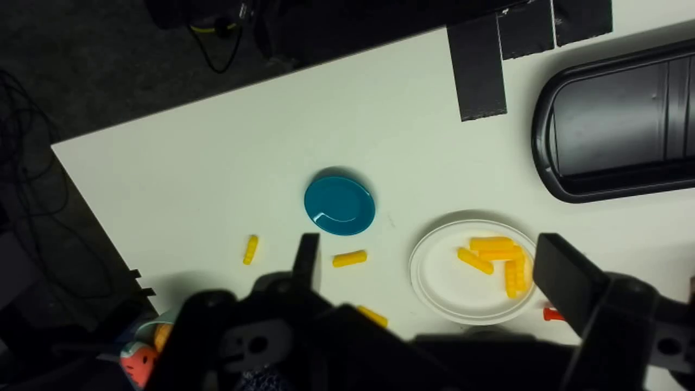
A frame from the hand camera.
**Question:** Please tell me the depth of the round white plate at <443, 280> as seen from the camera. Answer in cm. Round it. Leave out the unit.
**Answer:** 58

**Question:** Check: the spot at <662, 174> nearer than 78 centimeters to camera? Return a boolean.
**Answer:** true

**Question:** How much farther than the spot at <337, 132> is the spot at <33, 71> from the camera (cm)? Round it. Leave out the unit.
**Answer:** 105

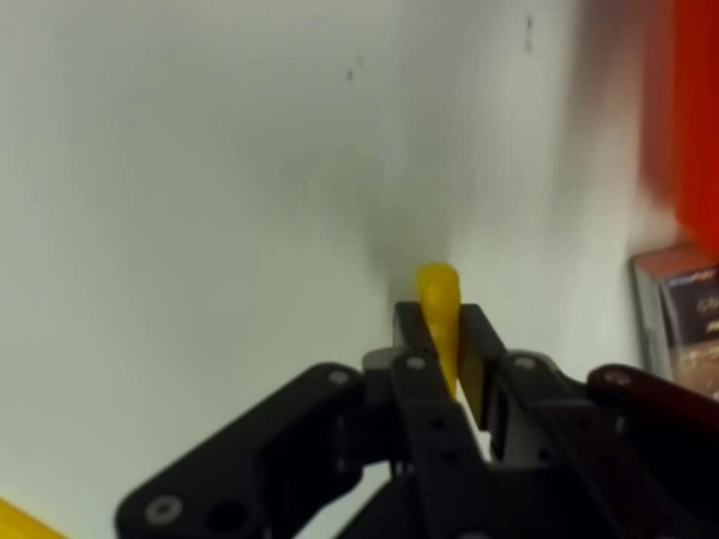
**Question:** Please tell me the depth of the spot at <235, 227> as seen from the camera. Answer in cm. Round it. Leave out the unit.
**Answer:** 20

**Question:** Check: the spot at <497, 358> nearer than 30 centimeters to camera? Return a boolean.
**Answer:** true

**Question:** How much farther than the spot at <533, 453> is the spot at <14, 64> from the camera (cm)? Round it. Leave out the unit.
**Answer:** 7

